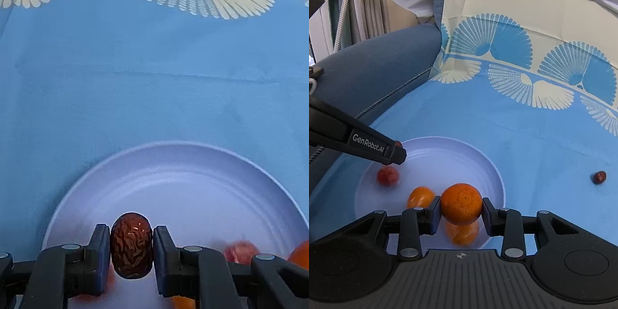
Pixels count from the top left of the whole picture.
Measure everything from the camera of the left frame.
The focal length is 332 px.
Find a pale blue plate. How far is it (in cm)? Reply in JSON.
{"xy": [188, 176], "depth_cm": 25.8}
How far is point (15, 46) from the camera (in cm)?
33.7
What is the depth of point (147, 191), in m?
0.25
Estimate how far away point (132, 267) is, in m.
0.13
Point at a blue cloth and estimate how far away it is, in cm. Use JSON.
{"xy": [143, 96], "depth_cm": 31.8}
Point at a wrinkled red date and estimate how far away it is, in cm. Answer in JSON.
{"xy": [131, 251], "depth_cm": 13.5}
